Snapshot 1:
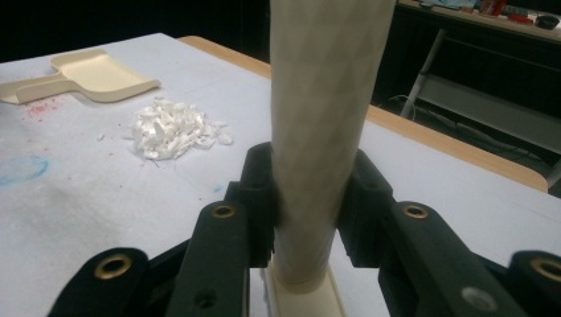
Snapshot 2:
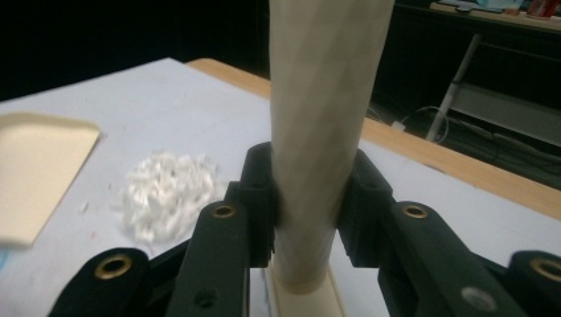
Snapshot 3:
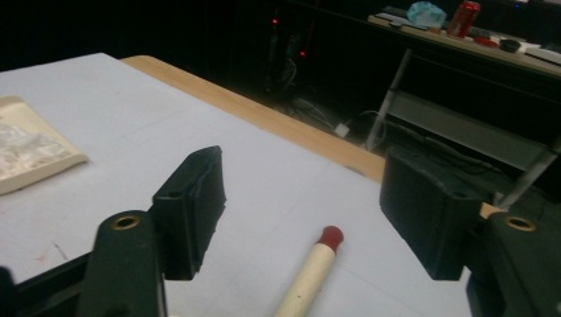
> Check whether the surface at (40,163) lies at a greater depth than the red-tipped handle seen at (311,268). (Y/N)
Y
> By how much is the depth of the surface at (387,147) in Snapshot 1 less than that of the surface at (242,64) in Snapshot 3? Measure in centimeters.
109.2 cm
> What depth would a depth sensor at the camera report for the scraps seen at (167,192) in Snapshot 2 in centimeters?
28.0 cm
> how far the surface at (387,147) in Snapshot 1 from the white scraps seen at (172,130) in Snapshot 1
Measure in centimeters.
29.3 cm
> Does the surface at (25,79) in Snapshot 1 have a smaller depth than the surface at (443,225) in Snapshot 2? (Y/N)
N
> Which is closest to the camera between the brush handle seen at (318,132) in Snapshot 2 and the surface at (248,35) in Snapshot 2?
the brush handle seen at (318,132) in Snapshot 2
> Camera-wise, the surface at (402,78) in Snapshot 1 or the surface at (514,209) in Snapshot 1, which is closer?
the surface at (514,209) in Snapshot 1
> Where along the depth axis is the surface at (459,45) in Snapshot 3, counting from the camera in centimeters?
92.2 cm
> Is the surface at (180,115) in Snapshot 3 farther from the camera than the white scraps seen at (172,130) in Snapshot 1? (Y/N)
Y
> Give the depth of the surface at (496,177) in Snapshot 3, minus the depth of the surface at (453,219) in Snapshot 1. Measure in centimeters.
127.6 cm
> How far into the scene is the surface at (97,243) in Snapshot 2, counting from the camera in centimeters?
24.7 cm
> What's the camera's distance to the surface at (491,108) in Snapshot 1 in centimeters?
143.3 cm
